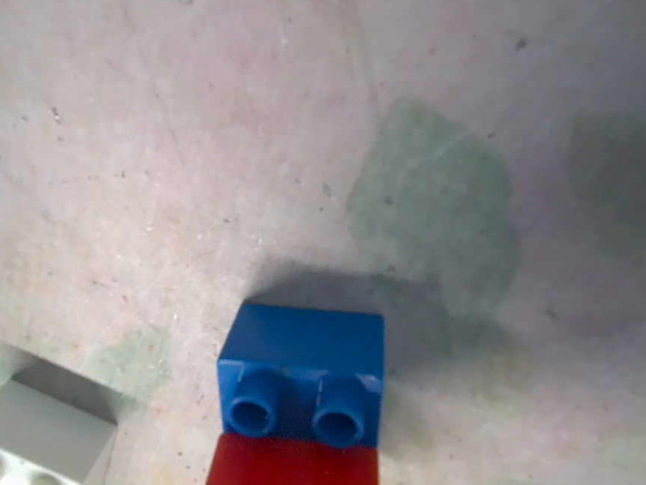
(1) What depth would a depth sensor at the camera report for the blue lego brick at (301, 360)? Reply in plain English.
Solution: Around 9.4 centimetres.
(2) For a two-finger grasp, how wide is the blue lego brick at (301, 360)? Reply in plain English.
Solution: About 3.0 centimetres.
